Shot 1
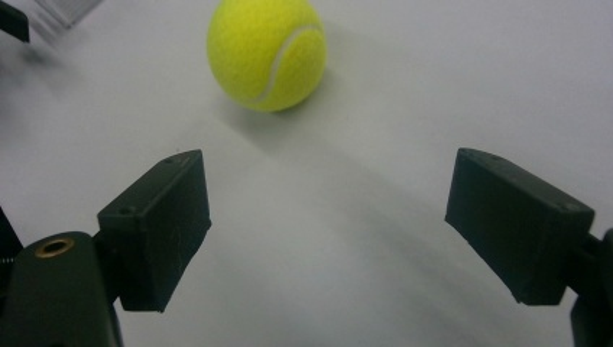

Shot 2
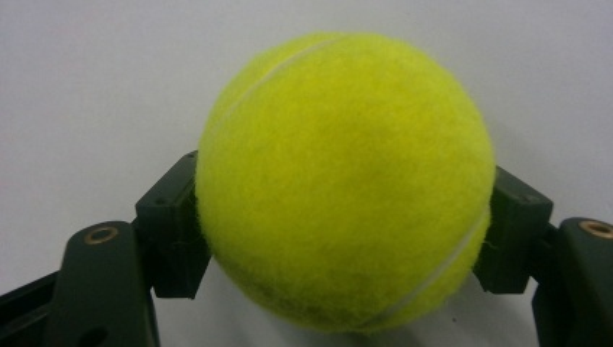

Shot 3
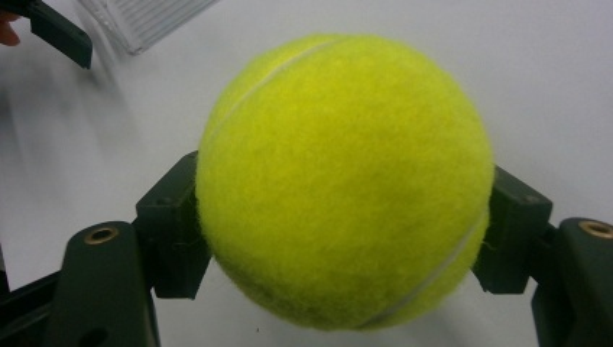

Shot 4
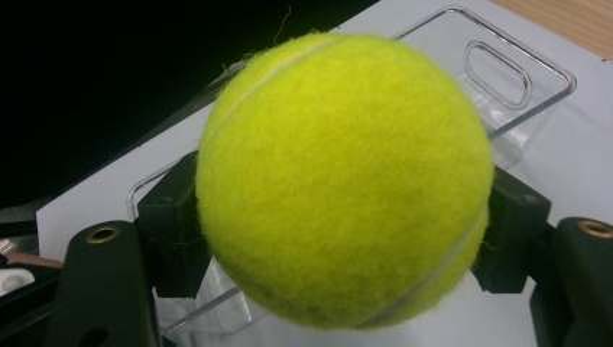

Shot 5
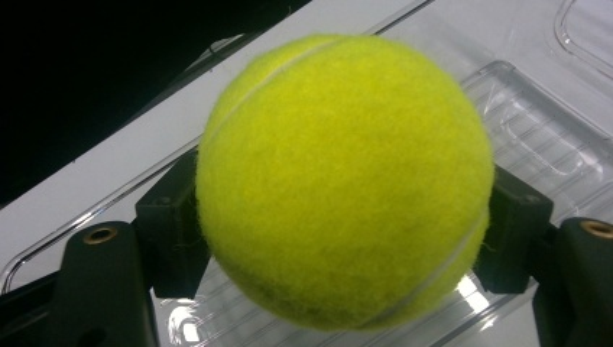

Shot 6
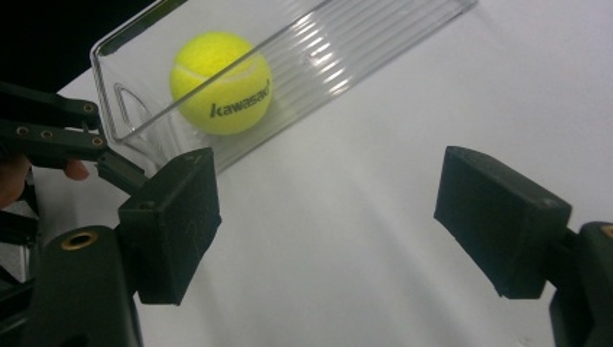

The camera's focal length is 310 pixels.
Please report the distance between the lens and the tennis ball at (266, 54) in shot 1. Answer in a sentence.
It's about 5.8 in away.

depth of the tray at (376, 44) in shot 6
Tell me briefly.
Estimated at 9.4 in.

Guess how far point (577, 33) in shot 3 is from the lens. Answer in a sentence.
It's roughly 6.8 in from the lens.

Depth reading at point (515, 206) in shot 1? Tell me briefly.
About 2.9 in.

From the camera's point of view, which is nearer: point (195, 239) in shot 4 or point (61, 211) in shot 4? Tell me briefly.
Point (195, 239) in shot 4, I think.

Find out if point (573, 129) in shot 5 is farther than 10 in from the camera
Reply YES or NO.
NO

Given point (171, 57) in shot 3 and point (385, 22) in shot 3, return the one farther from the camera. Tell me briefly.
Point (171, 57) in shot 3.

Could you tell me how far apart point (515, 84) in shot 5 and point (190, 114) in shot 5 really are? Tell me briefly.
approx 8.4 in

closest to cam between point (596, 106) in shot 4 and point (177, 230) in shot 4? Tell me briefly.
Closer: point (177, 230) in shot 4

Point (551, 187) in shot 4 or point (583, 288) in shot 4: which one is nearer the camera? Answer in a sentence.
The nearer one is point (583, 288) in shot 4.

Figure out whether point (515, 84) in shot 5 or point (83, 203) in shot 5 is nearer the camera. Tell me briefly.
Point (515, 84) in shot 5, I think.

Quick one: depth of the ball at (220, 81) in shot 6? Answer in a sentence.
The camera is 7.2 in from the ball at (220, 81) in shot 6.

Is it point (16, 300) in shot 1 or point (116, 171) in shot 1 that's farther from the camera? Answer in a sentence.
Point (116, 171) in shot 1 lies farther out.

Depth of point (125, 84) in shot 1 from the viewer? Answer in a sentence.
Point (125, 84) in shot 1 sits about 9.9 in away.

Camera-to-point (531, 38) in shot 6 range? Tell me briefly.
Depth: 8.0 in.

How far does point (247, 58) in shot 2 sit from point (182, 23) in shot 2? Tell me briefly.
Straight line: 1.5 in.

